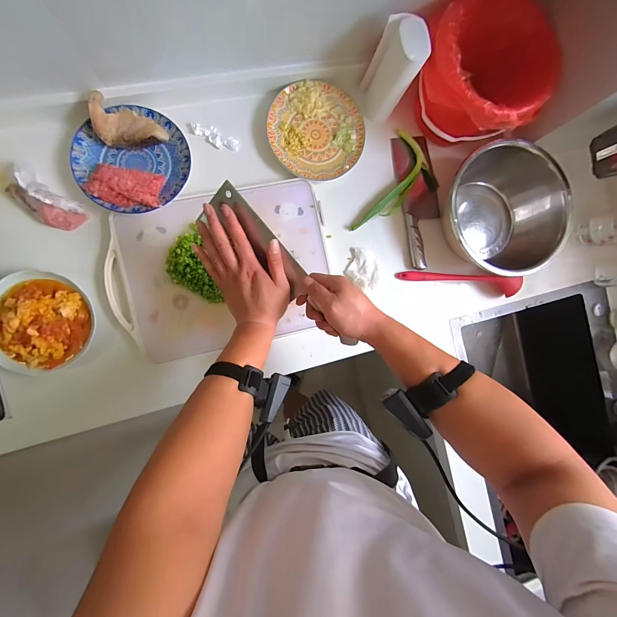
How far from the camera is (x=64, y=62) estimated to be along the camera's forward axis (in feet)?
2.391

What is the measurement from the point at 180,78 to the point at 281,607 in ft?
2.668

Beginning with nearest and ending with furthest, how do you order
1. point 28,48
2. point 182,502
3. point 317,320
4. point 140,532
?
point 140,532 → point 182,502 → point 317,320 → point 28,48

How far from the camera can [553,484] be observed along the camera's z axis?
304 mm

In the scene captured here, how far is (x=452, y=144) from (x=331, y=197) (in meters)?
0.284

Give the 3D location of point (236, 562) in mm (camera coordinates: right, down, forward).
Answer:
(-68, 237, 270)

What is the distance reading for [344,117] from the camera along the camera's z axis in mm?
629

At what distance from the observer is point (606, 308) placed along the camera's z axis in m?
0.784

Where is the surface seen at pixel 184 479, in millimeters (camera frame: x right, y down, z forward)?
(-122, 168, 284)

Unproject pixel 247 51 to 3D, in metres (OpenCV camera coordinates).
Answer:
(-0.125, -0.524, 0.589)

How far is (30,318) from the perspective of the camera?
1.665ft

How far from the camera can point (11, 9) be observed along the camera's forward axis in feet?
2.125

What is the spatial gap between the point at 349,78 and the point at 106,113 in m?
0.491

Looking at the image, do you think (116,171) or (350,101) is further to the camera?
(350,101)

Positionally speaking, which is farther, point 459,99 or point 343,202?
point 343,202

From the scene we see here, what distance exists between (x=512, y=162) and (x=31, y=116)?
108.0cm

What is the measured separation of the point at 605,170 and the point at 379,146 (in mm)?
425

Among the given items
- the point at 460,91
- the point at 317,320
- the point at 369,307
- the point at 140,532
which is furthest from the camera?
the point at 460,91

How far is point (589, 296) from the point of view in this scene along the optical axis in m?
0.768

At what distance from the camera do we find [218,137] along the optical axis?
23.50 inches

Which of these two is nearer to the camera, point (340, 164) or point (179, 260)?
point (179, 260)

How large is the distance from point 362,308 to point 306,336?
0.253 meters

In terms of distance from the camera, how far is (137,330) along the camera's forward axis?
0.559 metres
